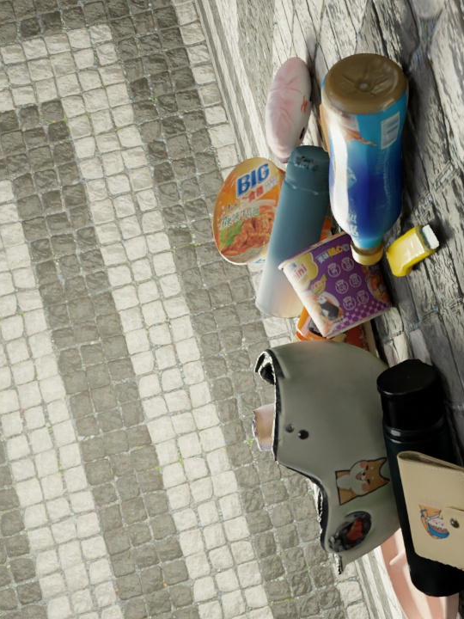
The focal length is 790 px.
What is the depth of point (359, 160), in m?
0.634
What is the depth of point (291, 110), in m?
0.975
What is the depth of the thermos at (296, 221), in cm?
100.5
